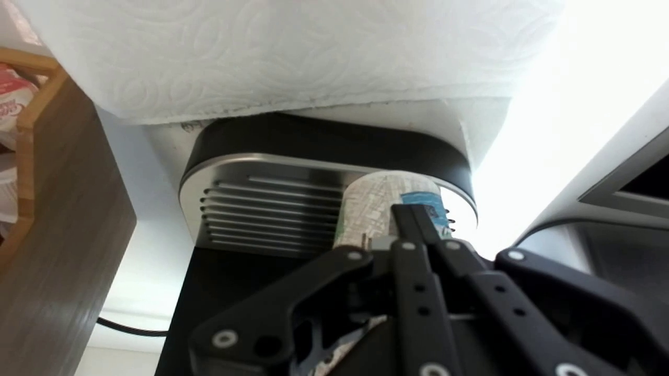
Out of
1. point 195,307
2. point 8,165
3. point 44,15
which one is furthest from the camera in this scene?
point 195,307

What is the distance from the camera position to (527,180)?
0.274 m

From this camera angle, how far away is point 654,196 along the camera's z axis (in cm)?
27.8

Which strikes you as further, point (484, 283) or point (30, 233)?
point (30, 233)

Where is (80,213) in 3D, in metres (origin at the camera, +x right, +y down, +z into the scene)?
(-0.163, 0.015, 0.244)

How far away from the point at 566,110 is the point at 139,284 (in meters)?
0.487

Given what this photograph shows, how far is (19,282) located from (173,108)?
119 mm

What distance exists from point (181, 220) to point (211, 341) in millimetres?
286

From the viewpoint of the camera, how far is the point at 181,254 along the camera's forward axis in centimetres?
40.3

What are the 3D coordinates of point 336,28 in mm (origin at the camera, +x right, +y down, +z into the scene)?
(0, -77, 184)

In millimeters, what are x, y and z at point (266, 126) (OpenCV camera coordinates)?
(-41, -37, 224)

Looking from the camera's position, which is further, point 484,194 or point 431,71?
point 484,194

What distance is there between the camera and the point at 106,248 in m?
0.295

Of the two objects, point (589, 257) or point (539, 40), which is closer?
point (539, 40)

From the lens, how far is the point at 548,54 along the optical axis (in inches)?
7.50

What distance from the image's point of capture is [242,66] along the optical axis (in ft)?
0.655

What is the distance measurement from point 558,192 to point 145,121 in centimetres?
28.7

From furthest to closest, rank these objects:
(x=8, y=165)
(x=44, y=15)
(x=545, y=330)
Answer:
(x=8, y=165) → (x=44, y=15) → (x=545, y=330)

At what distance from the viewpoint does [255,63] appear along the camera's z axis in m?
0.199

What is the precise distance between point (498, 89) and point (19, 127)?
24.3 centimetres

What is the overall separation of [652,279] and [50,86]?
16.58 inches

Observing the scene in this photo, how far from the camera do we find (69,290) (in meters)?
0.248

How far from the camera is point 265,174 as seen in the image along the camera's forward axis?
0.220m
